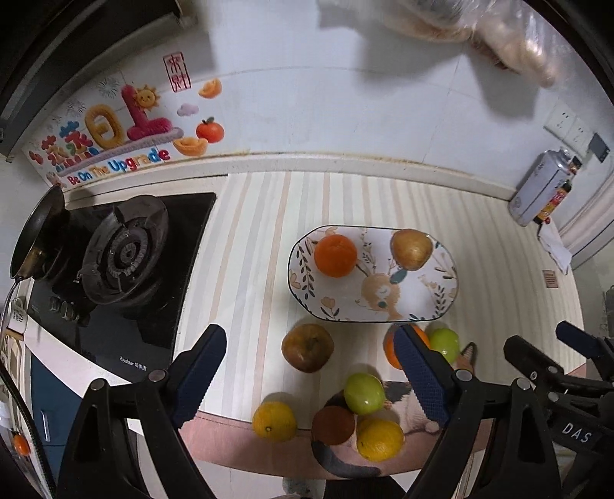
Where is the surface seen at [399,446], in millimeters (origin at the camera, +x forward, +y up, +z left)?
(208, -230, -112)

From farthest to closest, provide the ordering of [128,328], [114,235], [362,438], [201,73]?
[114,235]
[128,328]
[201,73]
[362,438]

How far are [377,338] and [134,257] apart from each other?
0.46m

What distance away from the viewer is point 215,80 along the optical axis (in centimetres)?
29.1

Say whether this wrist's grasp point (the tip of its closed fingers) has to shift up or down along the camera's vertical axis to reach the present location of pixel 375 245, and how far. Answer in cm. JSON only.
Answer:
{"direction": "up", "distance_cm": 6.0}

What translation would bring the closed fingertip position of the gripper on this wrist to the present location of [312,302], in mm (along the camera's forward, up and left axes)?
(204, -25, -5)

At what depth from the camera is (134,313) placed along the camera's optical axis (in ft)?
1.10

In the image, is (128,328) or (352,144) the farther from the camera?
(352,144)

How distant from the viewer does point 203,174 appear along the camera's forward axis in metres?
0.48

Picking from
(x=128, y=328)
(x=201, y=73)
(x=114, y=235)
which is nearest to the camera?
(x=201, y=73)

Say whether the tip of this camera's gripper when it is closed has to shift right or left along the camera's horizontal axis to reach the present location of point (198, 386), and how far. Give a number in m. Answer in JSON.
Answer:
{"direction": "left", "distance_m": 0.044}

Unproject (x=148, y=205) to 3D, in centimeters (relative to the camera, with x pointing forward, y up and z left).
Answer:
(39.2, 11.2, 32.8)

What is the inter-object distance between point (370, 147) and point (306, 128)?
0.13 metres

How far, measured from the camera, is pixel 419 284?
13.92 inches

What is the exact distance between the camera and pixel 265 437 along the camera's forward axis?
0.22 metres

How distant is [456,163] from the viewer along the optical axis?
1.361 feet

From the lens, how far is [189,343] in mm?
322

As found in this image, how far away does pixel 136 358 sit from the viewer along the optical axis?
29.9cm

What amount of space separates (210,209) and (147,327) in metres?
0.26

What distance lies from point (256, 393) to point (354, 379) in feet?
0.46

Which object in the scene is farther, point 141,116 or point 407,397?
point 141,116

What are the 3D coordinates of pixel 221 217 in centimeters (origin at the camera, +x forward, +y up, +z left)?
(42.9, 8.3, 16.8)

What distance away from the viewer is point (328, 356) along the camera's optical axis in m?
0.27

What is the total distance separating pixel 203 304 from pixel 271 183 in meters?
0.27

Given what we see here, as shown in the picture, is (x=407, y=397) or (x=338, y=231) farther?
(x=338, y=231)

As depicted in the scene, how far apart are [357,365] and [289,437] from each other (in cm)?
13.8

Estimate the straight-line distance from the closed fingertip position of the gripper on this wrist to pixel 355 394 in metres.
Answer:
0.18
